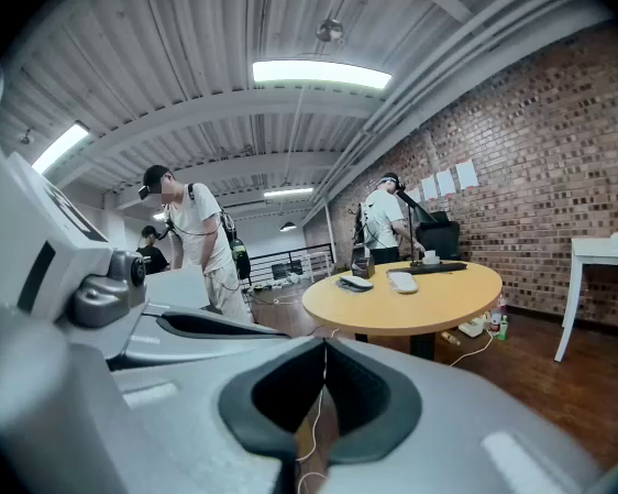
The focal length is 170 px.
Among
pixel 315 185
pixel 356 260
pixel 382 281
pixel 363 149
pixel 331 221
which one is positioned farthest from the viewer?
pixel 331 221

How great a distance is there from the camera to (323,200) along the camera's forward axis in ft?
17.439

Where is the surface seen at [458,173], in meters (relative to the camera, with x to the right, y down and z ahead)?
(1.660, -0.872, 1.376)

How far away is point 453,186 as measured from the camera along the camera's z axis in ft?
4.835

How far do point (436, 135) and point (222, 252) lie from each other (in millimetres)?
2659

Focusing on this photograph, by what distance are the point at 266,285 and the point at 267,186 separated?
114.75 inches

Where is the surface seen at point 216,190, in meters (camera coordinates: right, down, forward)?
(-2.580, -1.556, 4.249)

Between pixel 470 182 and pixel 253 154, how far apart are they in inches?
140.04

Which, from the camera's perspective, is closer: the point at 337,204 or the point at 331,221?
the point at 337,204

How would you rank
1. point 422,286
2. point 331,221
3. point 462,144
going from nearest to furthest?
point 422,286, point 462,144, point 331,221

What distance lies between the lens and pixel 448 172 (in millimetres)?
1499

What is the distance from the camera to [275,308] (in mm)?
3029

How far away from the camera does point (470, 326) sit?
3.336ft

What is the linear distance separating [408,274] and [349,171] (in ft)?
12.118

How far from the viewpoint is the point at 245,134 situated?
96.04 inches

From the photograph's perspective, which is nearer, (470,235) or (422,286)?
(422,286)

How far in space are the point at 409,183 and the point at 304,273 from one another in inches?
156.03

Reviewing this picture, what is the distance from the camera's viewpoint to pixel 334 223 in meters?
5.361

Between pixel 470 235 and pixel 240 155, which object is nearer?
pixel 470 235

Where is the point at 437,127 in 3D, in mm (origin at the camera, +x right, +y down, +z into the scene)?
(1538, -1529, 1461)

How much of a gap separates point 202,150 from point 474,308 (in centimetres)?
372.5

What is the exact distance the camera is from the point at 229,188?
4.342 metres

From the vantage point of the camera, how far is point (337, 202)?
16.178ft
